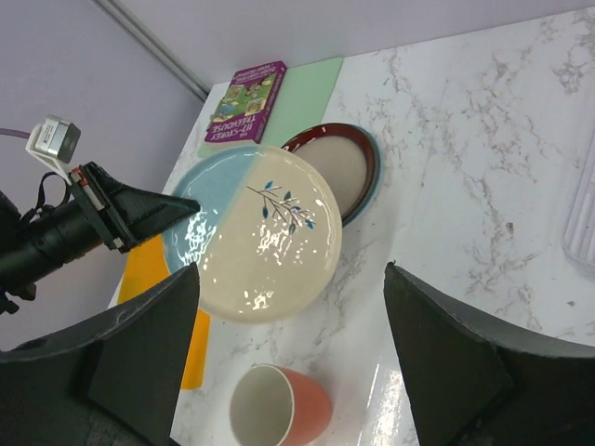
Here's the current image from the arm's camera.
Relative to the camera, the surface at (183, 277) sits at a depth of 12.9cm.
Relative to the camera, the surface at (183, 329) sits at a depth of 12.6cm.
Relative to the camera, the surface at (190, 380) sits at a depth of 55.2cm.
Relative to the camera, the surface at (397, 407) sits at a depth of 38.8cm.
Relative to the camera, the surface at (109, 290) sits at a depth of 80.3cm.
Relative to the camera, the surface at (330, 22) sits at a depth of 62.5cm.
